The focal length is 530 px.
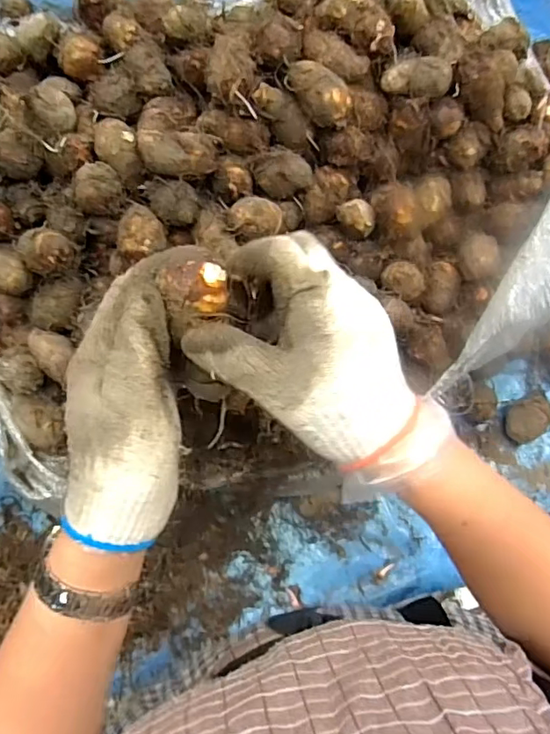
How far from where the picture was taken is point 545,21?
2.419 ft

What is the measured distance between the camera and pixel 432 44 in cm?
46.8

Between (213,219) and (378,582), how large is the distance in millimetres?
379

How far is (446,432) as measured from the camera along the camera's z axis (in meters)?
0.30

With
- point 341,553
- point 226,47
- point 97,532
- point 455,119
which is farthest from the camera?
point 341,553

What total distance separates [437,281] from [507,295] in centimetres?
6.0

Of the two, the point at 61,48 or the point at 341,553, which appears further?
the point at 341,553

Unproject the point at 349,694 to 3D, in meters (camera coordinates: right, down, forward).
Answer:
(0.036, 0.159, 0.265)

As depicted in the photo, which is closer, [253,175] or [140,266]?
[140,266]

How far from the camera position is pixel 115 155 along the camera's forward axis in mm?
414

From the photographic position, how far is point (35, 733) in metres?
0.28

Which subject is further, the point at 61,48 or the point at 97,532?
the point at 61,48

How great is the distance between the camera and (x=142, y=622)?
0.51m

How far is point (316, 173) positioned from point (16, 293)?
0.27 m

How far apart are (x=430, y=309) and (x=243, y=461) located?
221 millimetres

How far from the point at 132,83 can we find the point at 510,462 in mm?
512

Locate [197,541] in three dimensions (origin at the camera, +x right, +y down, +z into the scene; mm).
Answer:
(-78, 173, 537)

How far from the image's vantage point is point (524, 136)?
0.48m

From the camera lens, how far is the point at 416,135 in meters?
0.47

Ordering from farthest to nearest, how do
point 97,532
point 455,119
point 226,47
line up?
point 455,119
point 226,47
point 97,532

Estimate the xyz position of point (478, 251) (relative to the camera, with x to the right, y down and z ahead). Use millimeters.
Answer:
(183, -104, 480)

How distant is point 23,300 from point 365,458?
336 mm

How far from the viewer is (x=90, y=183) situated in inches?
15.89
